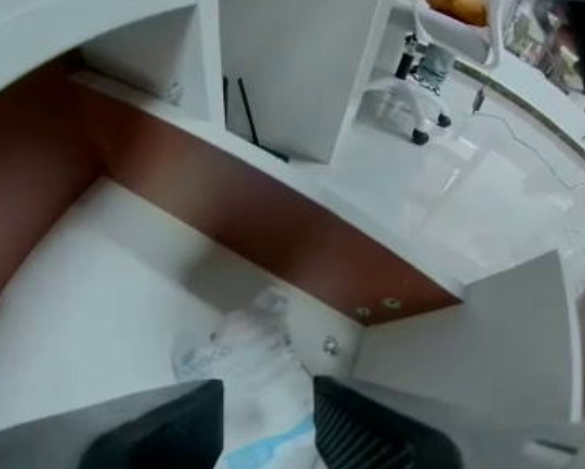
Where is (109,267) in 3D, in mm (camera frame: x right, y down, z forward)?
(-131, 21, 148)

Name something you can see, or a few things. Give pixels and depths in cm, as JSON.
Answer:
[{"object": "drawer", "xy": [74, 324], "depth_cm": 12.1}]

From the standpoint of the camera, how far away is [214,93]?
0.363 ft

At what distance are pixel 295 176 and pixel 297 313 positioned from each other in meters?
0.107

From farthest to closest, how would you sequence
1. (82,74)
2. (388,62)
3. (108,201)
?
1. (388,62)
2. (108,201)
3. (82,74)

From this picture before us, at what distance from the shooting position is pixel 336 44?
0.475m

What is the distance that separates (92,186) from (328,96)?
56.1 centimetres

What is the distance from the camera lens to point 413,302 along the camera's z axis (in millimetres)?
145

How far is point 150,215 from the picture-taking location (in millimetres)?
178

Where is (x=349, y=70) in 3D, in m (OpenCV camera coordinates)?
(0.132, -0.372, 0.511)

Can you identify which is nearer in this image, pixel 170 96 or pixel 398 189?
pixel 170 96

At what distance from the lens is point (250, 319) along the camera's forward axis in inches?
6.20

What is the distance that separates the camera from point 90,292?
13.6 centimetres

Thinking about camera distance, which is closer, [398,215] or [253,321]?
[253,321]

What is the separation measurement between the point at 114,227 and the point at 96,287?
49mm

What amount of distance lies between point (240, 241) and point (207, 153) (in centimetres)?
7.0

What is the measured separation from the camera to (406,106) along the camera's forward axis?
976mm

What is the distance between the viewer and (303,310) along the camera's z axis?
18.3 centimetres
